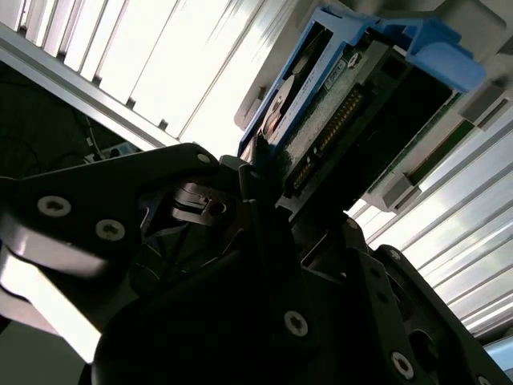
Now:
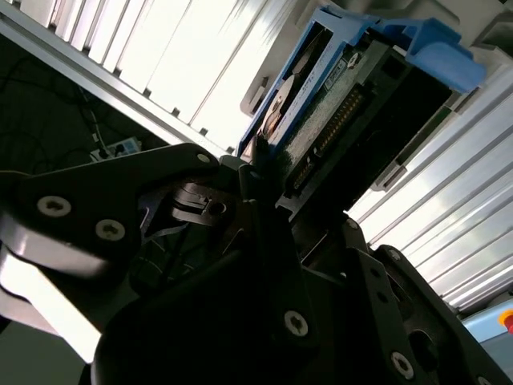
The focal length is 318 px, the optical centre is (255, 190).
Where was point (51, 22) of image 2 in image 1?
[21, 25]
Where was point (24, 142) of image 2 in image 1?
[16, 146]
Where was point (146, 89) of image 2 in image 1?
[129, 99]
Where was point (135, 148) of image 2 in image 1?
[131, 152]
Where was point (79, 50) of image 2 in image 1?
[54, 56]
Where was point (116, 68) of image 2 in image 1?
[96, 76]
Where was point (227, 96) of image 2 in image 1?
[220, 107]
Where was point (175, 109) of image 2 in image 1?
[162, 121]
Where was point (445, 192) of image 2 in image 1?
[464, 212]
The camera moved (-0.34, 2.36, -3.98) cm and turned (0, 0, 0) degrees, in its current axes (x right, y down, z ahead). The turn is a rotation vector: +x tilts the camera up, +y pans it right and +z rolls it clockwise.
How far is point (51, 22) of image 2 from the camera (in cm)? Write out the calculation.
Same point in image 1: (21, 25)
Lens distortion: small
Without the rotation = (21, 25) rotated by (0, 0, 0) degrees = (21, 25)
Shift in x = 21 − 51 = -30 px
Pixels from centre = 21 − 255 = -234 px
Depth = (focal length × move right − pixels from centre × move ahead) ÷ shift = (318 × (-0.34) − (-234) × (-3.98)) ÷ (-30) = (-108.12 − 931.32) ÷ (-30) = -1039.44 ÷ (-30) = 34.6 cm
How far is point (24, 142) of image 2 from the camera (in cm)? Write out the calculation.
Same point in image 1: (16, 146)
Lens distortion: small
Without the rotation = (16, 146) rotated by (0, 0, 0) degrees = (16, 146)
Shift in x = 16 − 24 = -8 px, too small to triangulate
Depth ≈ 135.1 cm
